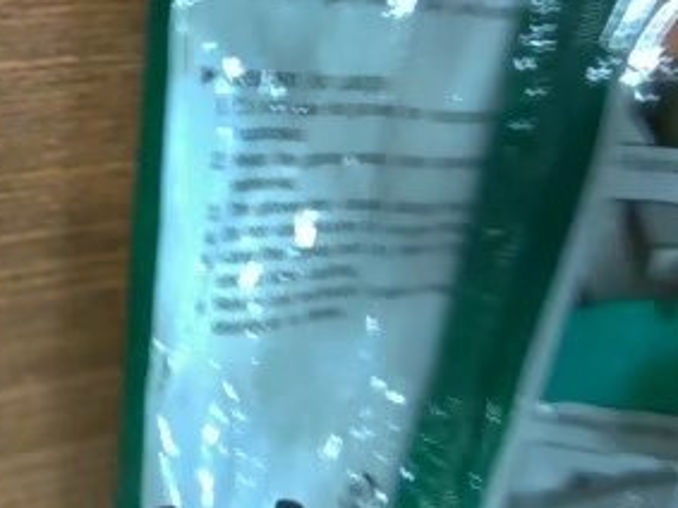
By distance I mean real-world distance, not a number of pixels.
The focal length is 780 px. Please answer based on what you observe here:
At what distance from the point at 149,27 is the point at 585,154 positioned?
2.80 inches

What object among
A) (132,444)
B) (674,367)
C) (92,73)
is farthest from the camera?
(674,367)

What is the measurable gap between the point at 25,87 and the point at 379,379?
74 millimetres

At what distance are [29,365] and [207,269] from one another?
3.1cm

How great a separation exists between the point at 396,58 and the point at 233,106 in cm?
2.5

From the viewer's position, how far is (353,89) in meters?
0.114

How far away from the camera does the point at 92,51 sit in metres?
0.101

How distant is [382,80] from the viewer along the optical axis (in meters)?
0.115

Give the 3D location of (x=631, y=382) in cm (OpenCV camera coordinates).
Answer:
(5.2, 2.3, 14.7)

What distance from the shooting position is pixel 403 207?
125 millimetres

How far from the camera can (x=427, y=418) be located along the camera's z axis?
14.1 cm

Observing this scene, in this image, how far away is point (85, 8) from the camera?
3.88 inches

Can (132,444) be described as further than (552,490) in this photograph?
No

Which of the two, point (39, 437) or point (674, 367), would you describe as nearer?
point (39, 437)

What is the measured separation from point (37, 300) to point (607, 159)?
92 millimetres

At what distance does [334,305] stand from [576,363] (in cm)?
4.7

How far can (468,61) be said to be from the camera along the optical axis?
120mm

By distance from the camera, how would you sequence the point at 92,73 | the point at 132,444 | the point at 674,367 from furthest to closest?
the point at 674,367 → the point at 132,444 → the point at 92,73

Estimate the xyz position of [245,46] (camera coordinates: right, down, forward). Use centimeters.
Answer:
(-1.3, -2.8, 10.6)

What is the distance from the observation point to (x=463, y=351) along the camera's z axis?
138mm

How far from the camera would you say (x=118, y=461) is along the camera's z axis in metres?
0.126

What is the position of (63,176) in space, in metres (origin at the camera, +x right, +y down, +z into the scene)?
(-0.039, -0.011, 0.105)
